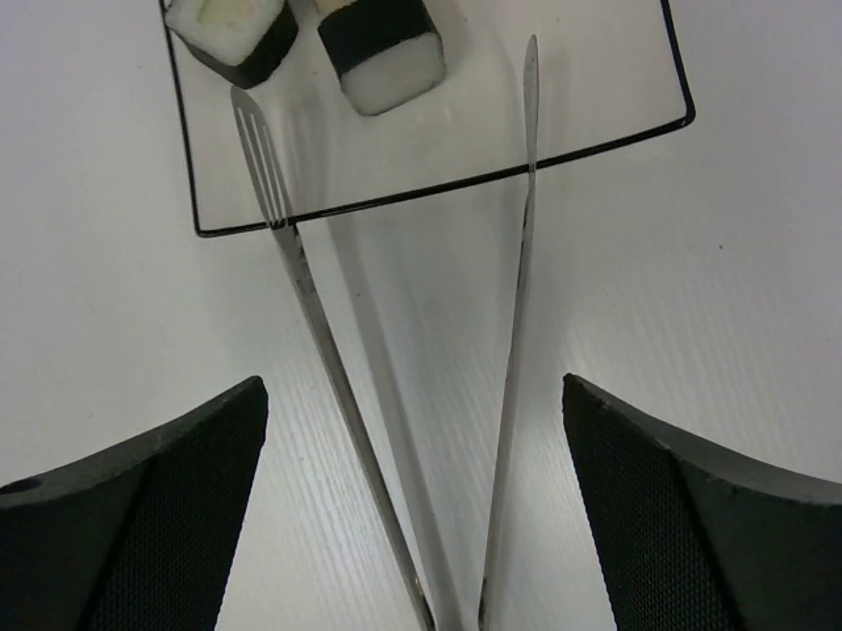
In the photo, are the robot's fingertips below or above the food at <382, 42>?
below
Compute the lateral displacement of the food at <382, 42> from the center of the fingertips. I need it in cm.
left by 1.1 centimeters
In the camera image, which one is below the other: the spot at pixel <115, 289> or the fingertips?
the fingertips
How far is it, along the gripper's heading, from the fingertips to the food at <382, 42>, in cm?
12.5 centimeters
